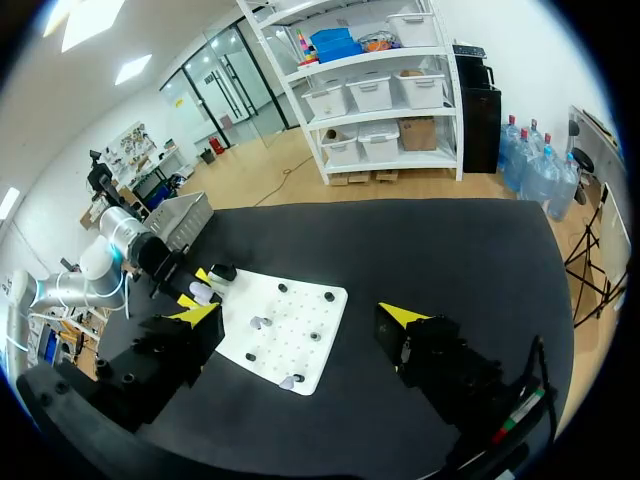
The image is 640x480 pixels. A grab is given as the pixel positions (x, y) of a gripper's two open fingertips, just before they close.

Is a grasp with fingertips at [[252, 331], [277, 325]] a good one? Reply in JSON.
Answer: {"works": true}

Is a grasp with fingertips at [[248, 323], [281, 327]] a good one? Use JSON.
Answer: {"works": true}

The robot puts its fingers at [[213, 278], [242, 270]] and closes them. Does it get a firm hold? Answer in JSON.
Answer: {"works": false, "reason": "blocked"}

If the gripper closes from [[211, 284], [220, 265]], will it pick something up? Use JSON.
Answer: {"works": false, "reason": "blocked"}

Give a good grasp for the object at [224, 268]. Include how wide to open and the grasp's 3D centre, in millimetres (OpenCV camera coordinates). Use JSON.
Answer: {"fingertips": [[222, 288], [234, 263]], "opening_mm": 59, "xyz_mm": [-152, 82, 385]}

